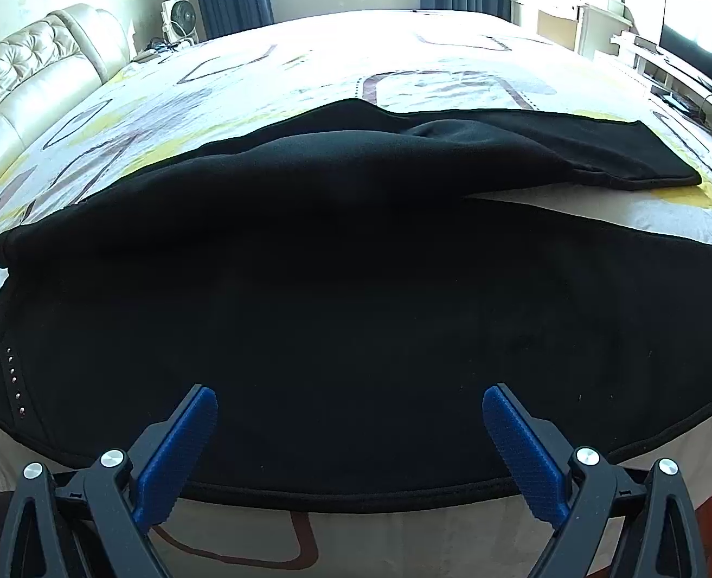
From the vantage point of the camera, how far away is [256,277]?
18.2cm

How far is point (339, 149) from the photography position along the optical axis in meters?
0.200

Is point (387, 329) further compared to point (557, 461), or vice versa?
point (387, 329)

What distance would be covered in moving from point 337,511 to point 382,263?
0.415 feet

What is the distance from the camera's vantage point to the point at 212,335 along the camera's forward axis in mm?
163

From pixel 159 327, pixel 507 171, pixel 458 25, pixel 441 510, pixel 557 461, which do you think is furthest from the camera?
pixel 458 25

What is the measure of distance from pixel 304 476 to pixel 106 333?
0.154m

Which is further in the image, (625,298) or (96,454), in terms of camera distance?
(625,298)

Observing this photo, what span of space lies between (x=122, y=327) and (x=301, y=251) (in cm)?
12.4

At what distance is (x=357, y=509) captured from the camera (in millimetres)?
113

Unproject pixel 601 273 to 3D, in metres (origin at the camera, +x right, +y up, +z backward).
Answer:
(0.152, 0.011, -0.165)

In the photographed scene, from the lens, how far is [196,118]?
388 millimetres

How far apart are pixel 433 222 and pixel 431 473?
141mm

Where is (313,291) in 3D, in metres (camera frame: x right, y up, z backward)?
(-0.022, -0.002, -0.174)

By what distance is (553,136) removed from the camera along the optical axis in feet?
0.832

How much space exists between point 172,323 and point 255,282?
2.16 inches

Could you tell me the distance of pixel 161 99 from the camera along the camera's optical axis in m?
0.520

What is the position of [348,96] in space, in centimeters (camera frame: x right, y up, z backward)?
(-0.8, 23.6, -36.1)

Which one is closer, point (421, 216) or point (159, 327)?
point (159, 327)

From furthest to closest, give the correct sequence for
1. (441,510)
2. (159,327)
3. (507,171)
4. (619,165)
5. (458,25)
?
1. (458,25)
2. (619,165)
3. (507,171)
4. (159,327)
5. (441,510)

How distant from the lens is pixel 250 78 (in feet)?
1.573

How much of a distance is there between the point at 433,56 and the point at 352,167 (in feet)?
1.533

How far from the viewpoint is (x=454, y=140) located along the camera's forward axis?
0.675 ft
